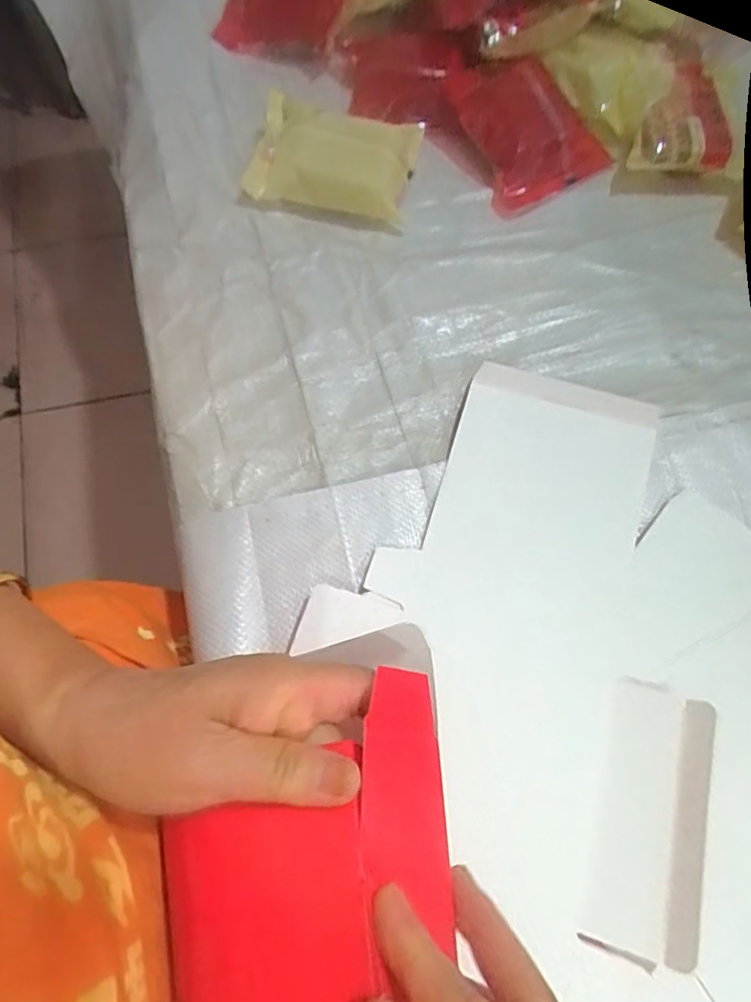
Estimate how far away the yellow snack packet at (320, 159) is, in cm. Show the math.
Edges: (256, 144), (410, 181)
Real size ≈ 12.2 cm
Size in the image = √((410 − 256)² + (181 − 144)²) = 158 px
Focal length ≈ 610 px
Depth = focal length × real size ÷ size in the image = 610 × 12.2 ÷ 158 = 47.1 cm
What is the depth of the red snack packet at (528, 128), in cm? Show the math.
Edges: (479, 65), (538, 204)
Real size ≈ 11.9 cm
Size in the image = √((538 − 479)² + (204 − 65)²) = 151 px
Depth = focal length × real size ÷ size in the image = 610 × 11.9 ÷ 151 = 48.1 cm
